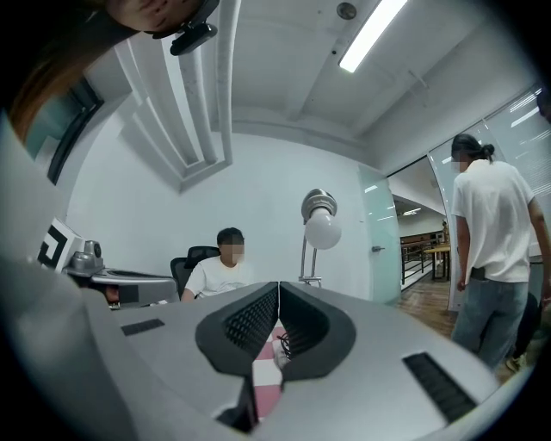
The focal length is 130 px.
The point at [205, 192] lies at roughly 122cm from the camera.
The estimated depth of the point at [206, 170] from the camera is 127cm.
Measured point to point, the point at [202, 291] and the point at [205, 192] are 94cm apart.
Compared with the point at [251, 307], the point at [306, 108] is farther from the lens by 184cm.
